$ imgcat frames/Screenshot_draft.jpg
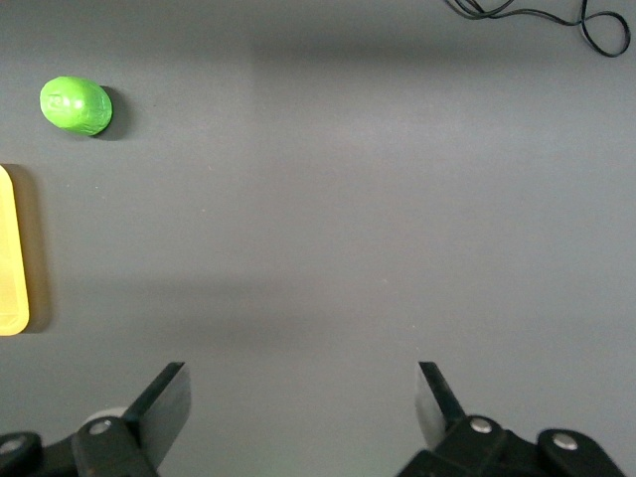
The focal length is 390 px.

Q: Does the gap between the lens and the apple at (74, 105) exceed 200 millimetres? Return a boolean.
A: true
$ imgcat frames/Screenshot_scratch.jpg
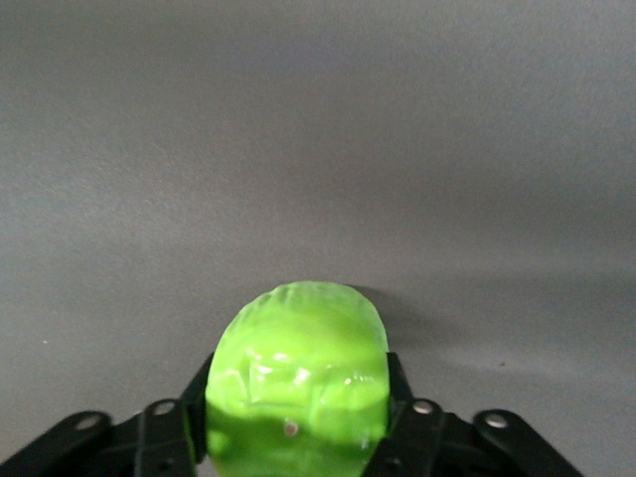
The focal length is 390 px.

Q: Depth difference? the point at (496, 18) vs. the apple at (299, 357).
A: 57 millimetres
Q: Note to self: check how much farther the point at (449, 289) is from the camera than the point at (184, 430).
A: 67 millimetres
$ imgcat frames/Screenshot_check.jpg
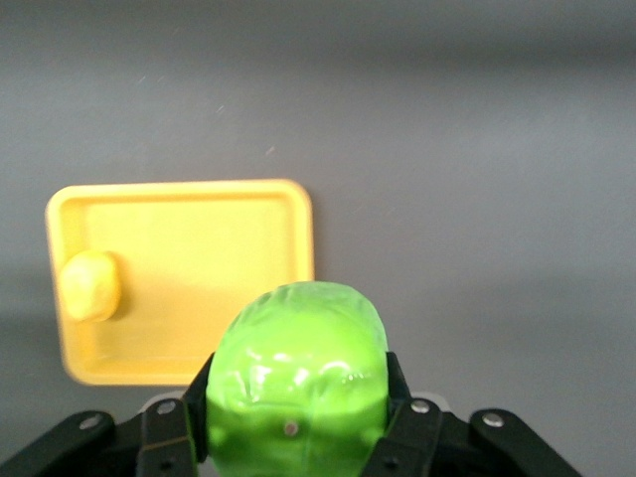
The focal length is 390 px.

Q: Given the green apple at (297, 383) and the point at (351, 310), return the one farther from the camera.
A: the point at (351, 310)
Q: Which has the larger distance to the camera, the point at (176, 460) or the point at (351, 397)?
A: the point at (351, 397)
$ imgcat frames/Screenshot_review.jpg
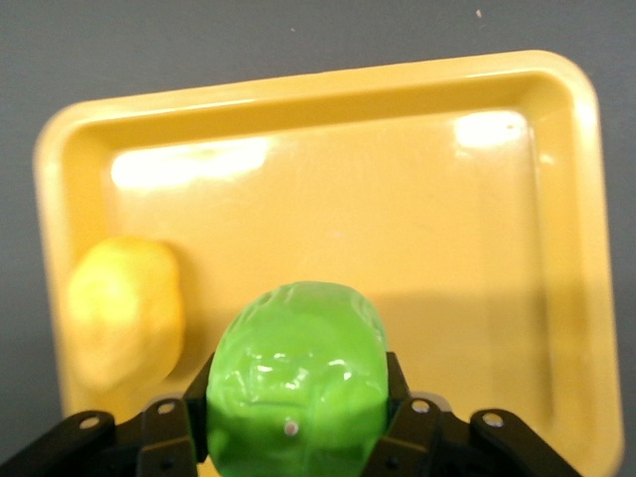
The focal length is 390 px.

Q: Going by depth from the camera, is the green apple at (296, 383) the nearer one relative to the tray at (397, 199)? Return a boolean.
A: true
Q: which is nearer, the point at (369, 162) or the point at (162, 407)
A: the point at (162, 407)
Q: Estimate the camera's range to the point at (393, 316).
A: 250 millimetres
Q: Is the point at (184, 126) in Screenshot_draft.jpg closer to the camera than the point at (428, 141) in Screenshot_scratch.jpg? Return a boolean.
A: false
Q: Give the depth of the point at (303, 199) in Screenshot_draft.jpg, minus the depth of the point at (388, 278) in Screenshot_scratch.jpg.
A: 394 millimetres
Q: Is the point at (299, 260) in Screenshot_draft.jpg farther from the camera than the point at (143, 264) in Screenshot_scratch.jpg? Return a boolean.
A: true
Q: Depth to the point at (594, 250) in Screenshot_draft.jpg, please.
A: 572 millimetres
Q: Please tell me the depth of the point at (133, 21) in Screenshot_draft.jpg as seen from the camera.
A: 531 millimetres
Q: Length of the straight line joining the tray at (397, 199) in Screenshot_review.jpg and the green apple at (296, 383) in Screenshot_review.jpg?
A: 157 millimetres
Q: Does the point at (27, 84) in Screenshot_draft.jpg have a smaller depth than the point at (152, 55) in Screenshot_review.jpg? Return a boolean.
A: false
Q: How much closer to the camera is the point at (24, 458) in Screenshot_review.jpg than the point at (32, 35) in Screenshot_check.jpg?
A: 379 millimetres
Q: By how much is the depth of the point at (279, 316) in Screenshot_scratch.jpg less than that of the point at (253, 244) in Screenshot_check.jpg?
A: 377 millimetres
